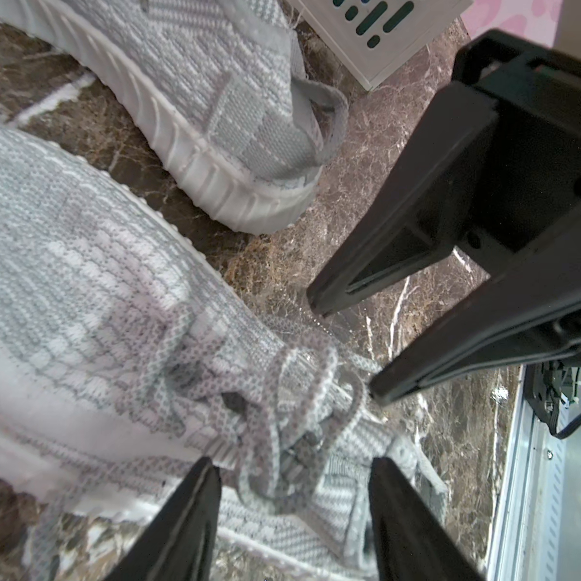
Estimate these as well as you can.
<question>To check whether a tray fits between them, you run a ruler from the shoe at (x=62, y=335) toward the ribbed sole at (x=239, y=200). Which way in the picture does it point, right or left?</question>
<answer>Right</answer>
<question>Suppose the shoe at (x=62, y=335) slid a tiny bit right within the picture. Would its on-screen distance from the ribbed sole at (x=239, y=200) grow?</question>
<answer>No</answer>
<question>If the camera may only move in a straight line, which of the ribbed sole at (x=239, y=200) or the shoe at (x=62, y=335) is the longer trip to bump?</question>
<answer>The ribbed sole</answer>
